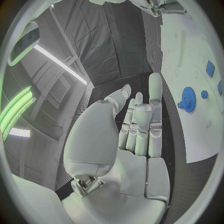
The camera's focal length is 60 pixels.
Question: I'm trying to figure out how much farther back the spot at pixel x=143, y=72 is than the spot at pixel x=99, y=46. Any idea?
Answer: About 22.1 cm.

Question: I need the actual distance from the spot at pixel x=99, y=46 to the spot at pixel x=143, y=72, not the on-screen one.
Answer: About 92.9 cm.

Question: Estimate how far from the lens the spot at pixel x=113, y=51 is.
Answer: About 91.5 cm.

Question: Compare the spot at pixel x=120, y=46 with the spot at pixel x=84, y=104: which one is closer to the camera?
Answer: The spot at pixel x=120, y=46.

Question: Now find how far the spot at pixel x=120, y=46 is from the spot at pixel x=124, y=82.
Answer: About 54.4 cm.

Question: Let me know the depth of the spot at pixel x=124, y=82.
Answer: About 115.1 cm.

